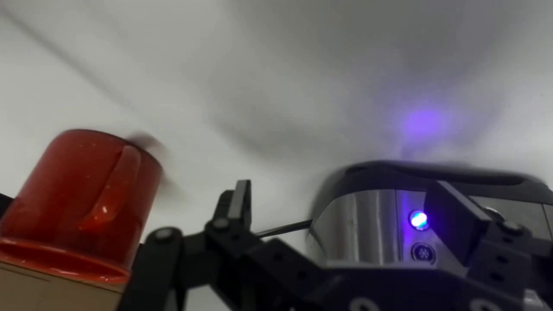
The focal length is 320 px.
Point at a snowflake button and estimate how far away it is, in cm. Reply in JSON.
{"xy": [423, 252], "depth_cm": 15.4}
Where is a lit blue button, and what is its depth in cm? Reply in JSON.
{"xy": [419, 220], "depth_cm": 16.3}
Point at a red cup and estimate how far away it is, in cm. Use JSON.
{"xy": [82, 195], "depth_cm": 18.3}
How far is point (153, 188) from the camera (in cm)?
22.4
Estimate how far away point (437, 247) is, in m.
0.154
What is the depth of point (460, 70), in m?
0.126
